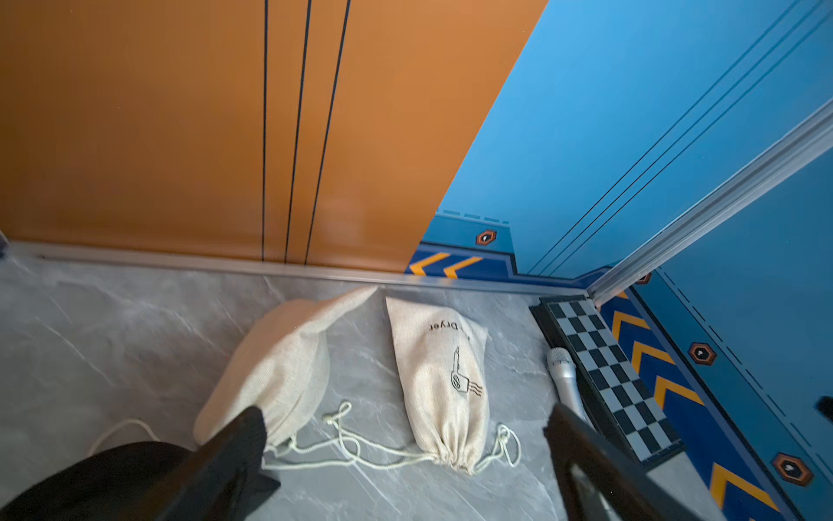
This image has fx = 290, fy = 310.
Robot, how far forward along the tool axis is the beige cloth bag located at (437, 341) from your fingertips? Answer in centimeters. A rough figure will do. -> 28 cm.
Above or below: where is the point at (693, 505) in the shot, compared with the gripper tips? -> Below.
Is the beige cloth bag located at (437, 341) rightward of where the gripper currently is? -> Yes.
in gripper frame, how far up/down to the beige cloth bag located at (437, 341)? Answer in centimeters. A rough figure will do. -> 22 cm down.
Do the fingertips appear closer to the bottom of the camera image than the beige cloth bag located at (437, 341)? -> Yes.
